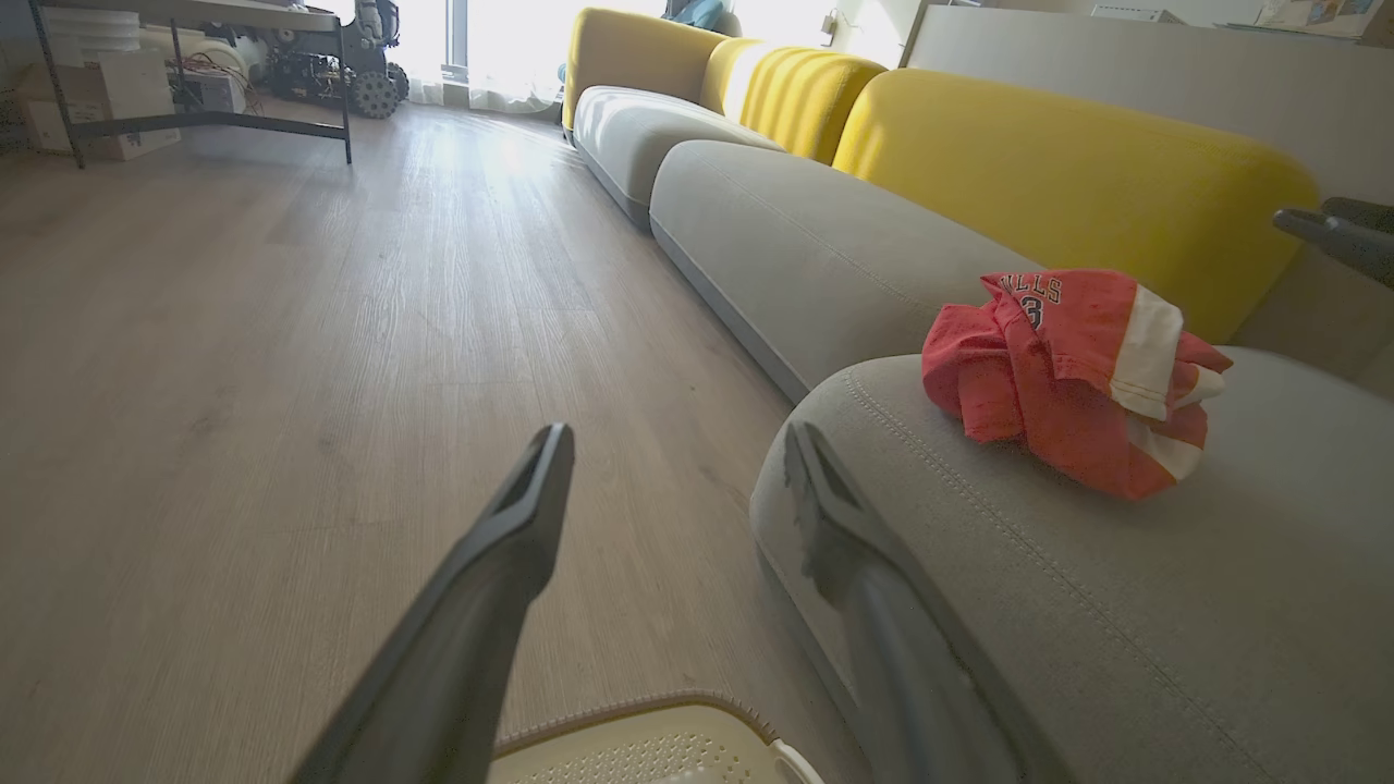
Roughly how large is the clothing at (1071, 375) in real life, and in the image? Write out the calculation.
True span ≈ 15.4 cm
Edge pixels: (1038, 457), (1114, 272)
Span in the image = sqrt((1114 - 1038)^2 + (457 - 272)^2) = 200 px
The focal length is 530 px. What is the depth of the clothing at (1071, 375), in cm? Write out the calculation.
Depth = focal length * true span / span in the image = 530 * 15.4 / 200 = 40.8 cm
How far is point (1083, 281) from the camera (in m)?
0.40
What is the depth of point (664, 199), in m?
1.61
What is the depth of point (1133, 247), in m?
0.99
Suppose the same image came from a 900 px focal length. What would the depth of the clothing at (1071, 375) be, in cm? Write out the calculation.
Depth = focal length * true span / span in the image = 900 * 15.4 / 200 = 69.3 cm
